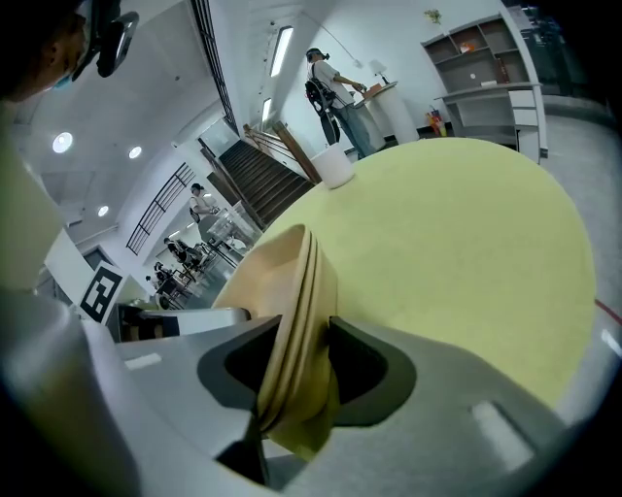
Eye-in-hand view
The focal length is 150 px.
Question: Answer this for the image: point 358,172 closer to the camera than point 264,166?
A) No
B) Yes
Answer: B)

Question: Calculate the distance from the white tub at 335,167 to point 358,172.
A) 7 centimetres
B) 4 centimetres
Answer: A)

Question: When you look at this photo, can you tell me which of the two, the white tub at 335,167 or point 297,214, is positioned farther away from the camera that took it?
A) the white tub at 335,167
B) point 297,214
Answer: B)

Question: Would you say point 258,155 sits under 200 centimetres away from the camera?
A) No
B) Yes
Answer: A)

